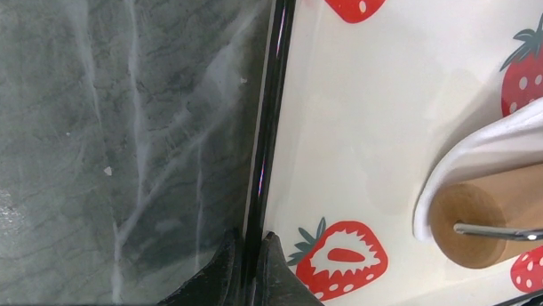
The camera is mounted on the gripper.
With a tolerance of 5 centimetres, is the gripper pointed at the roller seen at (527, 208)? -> No.
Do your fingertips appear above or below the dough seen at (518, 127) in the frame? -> Below.
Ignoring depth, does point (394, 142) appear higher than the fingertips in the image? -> Yes.
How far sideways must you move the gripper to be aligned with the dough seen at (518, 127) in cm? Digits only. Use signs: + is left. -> -12.7
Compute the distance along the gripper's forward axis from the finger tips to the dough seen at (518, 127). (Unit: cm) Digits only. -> 6.5
